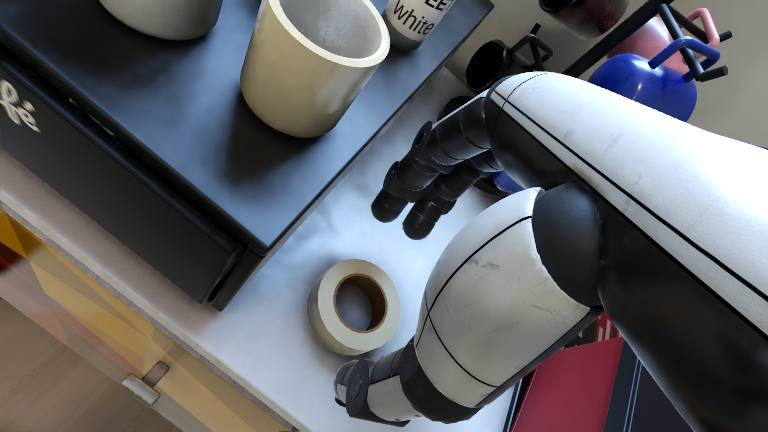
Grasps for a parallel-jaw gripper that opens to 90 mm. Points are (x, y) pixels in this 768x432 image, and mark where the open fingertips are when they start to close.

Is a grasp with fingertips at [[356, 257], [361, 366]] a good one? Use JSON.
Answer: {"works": true}

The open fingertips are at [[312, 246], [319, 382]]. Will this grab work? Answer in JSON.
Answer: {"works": false, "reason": "blocked"}

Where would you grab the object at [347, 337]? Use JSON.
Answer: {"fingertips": [[337, 375], [364, 252]]}

